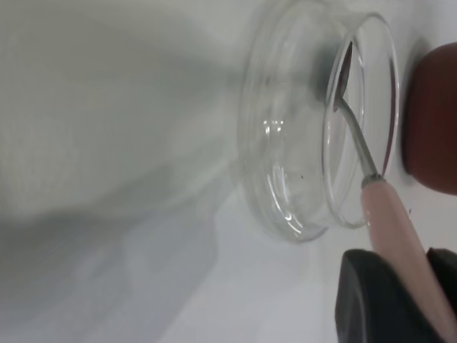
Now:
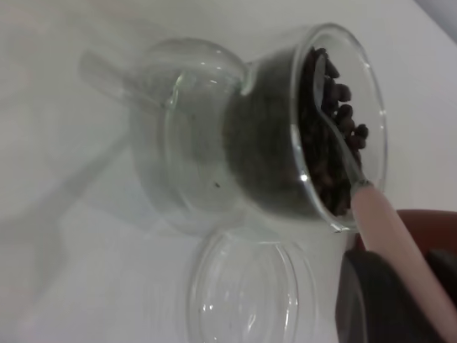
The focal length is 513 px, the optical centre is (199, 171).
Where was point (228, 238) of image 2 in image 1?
[305, 6]
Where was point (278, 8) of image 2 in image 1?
out of view
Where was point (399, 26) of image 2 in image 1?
out of view
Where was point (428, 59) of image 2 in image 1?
out of view
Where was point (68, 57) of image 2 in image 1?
out of view
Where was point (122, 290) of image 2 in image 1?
[170, 26]
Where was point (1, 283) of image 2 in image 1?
out of view
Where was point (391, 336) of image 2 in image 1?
on the gripper
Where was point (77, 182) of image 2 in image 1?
out of view
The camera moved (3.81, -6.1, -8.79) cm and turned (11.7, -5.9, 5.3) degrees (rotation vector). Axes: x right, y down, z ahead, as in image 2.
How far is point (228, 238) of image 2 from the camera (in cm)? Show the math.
In image 1: (305, 6)
Lens distortion: small
With the camera's turn undone = (305, 6) rotated by (-11.7, 5.9, -5.3) degrees = (345, 102)
Parallax in y = 102 − 238 = -136 px
Pixels from centre = 102 − 171 = -69 px
Depth = (focal length × move down − pixels from centre × move ahead) / parallax = (513 × (-6.1) − (-69) × (-8.79)) / (-136) = (-3129.3 − 606.51) / (-136) = -3735.81 / (-136) = 27.5 cm
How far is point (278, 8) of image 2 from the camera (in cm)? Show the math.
In image 1: out of view, so can't triangulate
Estimated depth ≈ 34.1 cm
